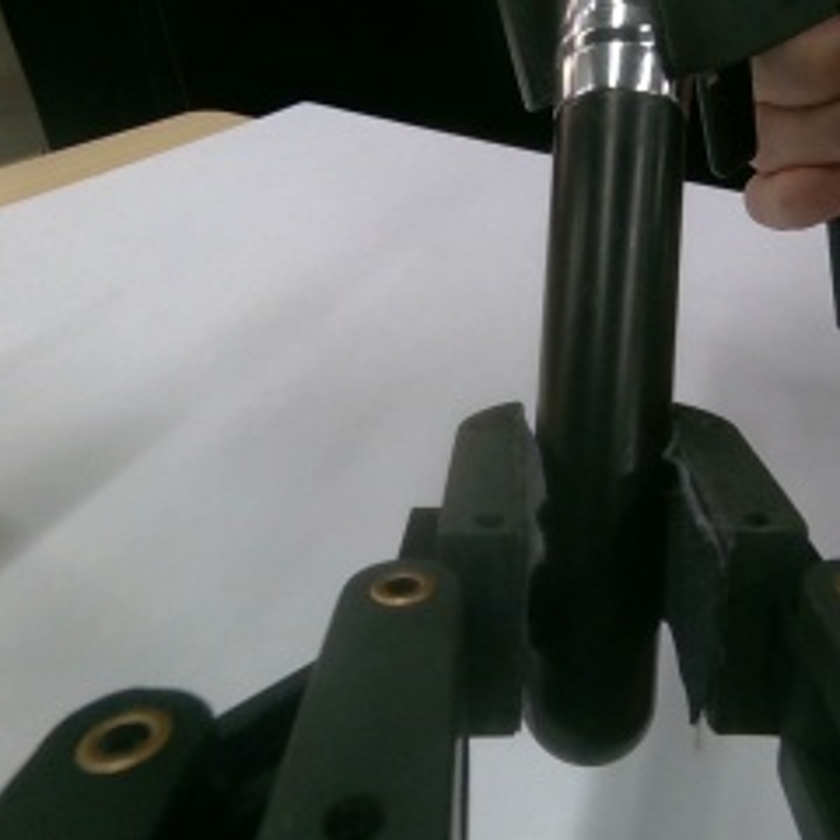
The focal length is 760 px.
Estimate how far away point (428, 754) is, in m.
0.052
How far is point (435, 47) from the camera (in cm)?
106.9
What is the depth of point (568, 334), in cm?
9.0
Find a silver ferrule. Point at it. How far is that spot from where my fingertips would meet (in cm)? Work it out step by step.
Where the fingertips would meet: at (584, 470), depth ≈ 11.4 cm
Silver ferrule: at (607, 36), depth ≈ 8.8 cm
Forward = object depth - fingertip depth = 8.8 - 11.4 = -2.6 cm
Right of the fingertips ≈ 0.1 cm
Down from the fingertips ≈ -5.2 cm
Total distance = sqrt(forward^2 + right^2 + down^2) = sqrt((-2.6)^2 + 0.1^2 + (-5.2)^2) = 5.8 cm
